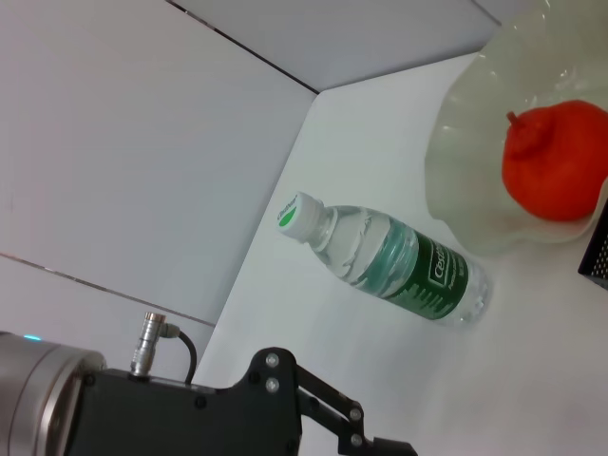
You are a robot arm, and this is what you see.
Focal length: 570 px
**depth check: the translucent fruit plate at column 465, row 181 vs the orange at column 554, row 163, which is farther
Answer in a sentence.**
The translucent fruit plate is the farther one.

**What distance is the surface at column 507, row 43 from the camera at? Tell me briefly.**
18.9 inches, roughly.

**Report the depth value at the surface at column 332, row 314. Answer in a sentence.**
The surface at column 332, row 314 sits about 24.7 inches away.

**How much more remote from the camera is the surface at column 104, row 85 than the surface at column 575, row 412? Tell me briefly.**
Close to 16.1 inches.

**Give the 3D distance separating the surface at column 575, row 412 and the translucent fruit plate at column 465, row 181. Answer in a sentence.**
I'd say 7.7 inches.

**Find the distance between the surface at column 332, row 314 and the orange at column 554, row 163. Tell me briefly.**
Around 12.2 inches.

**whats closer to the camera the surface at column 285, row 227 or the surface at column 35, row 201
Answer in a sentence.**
That would be the surface at column 285, row 227.

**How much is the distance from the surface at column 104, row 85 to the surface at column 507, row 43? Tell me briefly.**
Around 20.8 inches.

